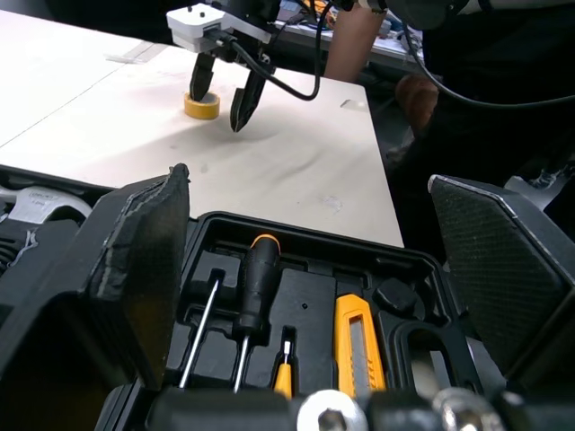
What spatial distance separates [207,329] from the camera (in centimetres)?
20.5

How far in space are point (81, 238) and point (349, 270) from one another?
0.235 metres

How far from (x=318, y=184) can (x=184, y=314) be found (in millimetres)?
232

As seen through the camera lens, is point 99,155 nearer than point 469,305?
No

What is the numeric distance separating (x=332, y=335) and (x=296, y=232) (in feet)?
0.278

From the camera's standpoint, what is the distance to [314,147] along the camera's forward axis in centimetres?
46.6

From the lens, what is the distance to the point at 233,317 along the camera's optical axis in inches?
8.66

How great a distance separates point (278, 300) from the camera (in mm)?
227

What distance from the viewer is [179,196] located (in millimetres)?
85

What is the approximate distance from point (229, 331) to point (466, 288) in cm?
15.8

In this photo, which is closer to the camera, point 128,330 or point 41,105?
point 128,330

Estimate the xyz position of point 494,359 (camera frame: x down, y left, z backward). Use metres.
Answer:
(0.030, -0.043, -0.072)

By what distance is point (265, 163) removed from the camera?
41.5 cm

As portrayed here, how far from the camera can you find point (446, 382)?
0.219m

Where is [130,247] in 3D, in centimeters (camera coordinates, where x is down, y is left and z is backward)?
(0.5, 2.6, -5.9)

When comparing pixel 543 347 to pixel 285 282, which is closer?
pixel 543 347

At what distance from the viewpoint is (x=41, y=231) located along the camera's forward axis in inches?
9.04

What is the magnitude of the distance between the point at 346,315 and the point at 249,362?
7.2 centimetres

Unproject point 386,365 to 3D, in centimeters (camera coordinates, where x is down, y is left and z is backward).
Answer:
(8.8, -5.8, -20.7)

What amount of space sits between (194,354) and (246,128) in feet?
1.108

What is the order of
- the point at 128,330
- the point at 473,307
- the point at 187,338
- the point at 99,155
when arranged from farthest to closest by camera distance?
the point at 99,155, the point at 187,338, the point at 473,307, the point at 128,330

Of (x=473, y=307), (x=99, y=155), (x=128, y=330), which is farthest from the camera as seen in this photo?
(x=99, y=155)

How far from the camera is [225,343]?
0.649 ft
